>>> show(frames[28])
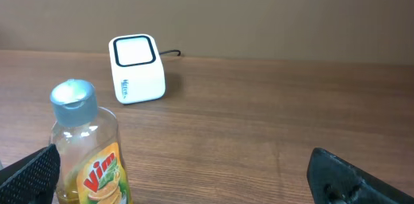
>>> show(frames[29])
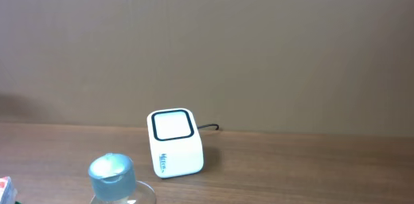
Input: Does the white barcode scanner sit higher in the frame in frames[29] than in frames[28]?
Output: no
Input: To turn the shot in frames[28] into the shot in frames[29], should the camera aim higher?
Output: yes
